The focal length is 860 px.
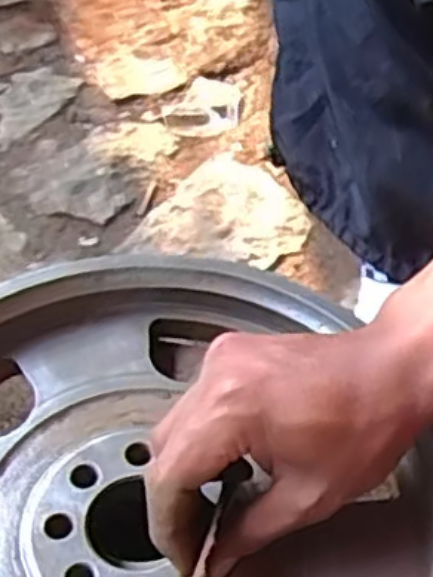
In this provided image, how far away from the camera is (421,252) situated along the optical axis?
580mm

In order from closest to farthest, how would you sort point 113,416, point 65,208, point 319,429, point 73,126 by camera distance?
point 319,429, point 113,416, point 65,208, point 73,126

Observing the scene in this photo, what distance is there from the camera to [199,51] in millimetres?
1126

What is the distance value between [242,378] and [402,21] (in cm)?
26.0

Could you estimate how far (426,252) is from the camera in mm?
579

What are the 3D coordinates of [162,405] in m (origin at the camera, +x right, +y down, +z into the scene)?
(-0.029, 0.064, 0.459)

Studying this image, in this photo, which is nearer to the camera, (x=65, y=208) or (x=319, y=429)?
(x=319, y=429)

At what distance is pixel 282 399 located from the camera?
0.340m

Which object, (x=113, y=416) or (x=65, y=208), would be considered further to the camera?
(x=65, y=208)

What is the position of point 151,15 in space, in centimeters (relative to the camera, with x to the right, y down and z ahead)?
(-8.2, -34.8, 119.4)

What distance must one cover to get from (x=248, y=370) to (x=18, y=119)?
0.792 meters

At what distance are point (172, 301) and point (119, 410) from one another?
0.072m

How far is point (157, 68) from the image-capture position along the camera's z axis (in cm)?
111.8

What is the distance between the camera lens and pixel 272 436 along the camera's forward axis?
1.123 feet

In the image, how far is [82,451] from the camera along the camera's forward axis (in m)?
0.435

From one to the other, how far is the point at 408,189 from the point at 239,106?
513mm

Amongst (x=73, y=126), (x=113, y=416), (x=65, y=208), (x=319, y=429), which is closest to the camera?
(x=319, y=429)

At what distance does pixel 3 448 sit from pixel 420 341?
0.726 feet

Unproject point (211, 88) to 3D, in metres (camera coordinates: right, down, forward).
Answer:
(-0.004, -0.232, 1.069)

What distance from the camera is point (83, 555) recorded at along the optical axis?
1.296ft

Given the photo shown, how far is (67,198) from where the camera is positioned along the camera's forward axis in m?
0.958

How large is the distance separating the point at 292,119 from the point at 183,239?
294 mm
